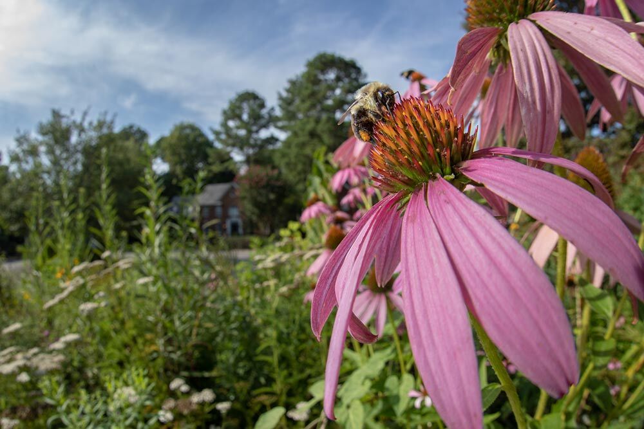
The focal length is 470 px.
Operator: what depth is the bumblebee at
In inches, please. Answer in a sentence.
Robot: I'd estimate 5.6 in.
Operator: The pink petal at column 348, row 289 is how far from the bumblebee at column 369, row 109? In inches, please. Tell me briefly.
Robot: Looks like 2.9 in.
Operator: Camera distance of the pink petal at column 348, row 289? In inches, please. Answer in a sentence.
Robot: The pink petal at column 348, row 289 sits about 3.3 in away.
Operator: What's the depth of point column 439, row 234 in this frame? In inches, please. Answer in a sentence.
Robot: It's roughly 3.4 in from the lens.
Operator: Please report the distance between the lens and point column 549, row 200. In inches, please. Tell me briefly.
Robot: About 3.1 in from the camera.
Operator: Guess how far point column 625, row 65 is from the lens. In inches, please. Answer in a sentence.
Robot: Its depth is about 3.6 in.
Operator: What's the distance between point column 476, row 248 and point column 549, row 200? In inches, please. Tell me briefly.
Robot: Close to 0.6 in.
